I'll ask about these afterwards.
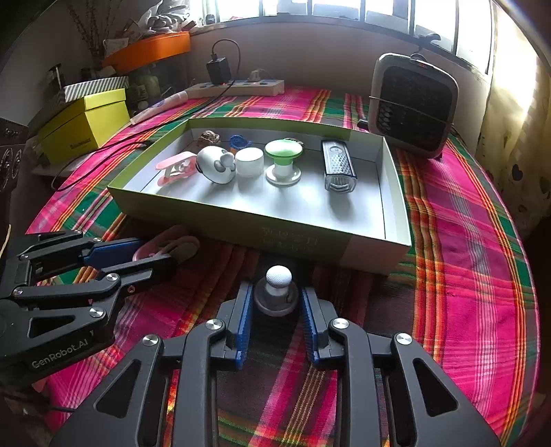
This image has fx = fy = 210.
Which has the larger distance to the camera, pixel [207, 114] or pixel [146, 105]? pixel [146, 105]
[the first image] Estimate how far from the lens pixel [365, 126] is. 0.276 m
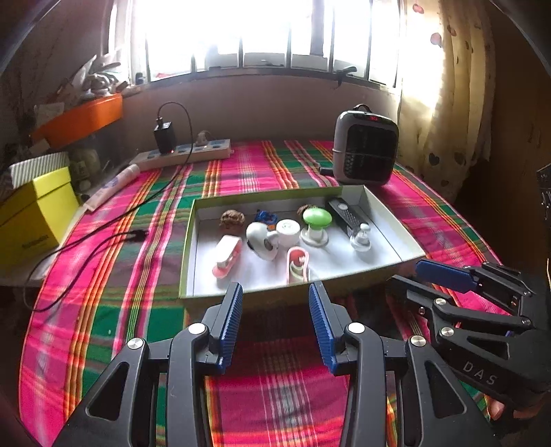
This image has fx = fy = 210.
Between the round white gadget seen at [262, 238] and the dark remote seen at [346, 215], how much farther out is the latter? 0.044 m
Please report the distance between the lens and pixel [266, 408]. 0.116 m
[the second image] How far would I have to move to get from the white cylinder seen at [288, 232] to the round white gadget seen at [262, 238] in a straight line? 0.035 m
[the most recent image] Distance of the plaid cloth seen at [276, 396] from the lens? 0.123 m
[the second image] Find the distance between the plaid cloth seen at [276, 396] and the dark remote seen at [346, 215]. 0.212 m
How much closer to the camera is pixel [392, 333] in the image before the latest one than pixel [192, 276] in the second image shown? 0.088 m
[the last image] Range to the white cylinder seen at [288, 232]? 0.230 m
